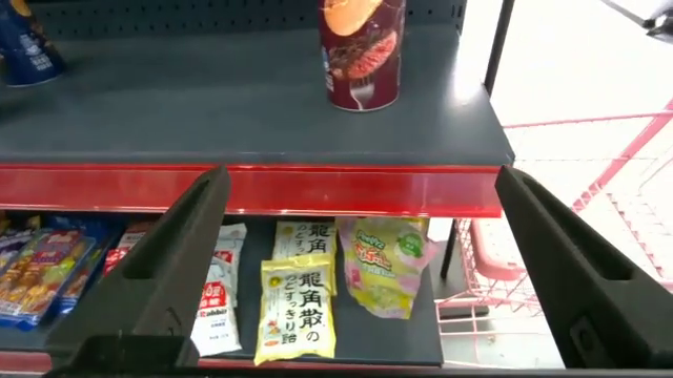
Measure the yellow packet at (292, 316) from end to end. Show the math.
True size: about 21.0 cm
Edge pixels: (290, 257), (294, 357)
Size in the image = sqrt((294 - 290)^2 + (357 - 257)^2) = 100 px
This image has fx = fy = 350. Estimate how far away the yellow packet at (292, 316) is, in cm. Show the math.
Distance = focal length * true size / size in the image = 350 * 21.0 / 100 = 73.5 cm
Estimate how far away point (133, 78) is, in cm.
41.2
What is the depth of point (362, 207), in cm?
30.8
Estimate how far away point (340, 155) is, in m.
0.293
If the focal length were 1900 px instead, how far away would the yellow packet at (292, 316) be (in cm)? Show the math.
Distance = focal length * true size / size in the image = 1900 * 21.0 / 100 = 399.0 cm
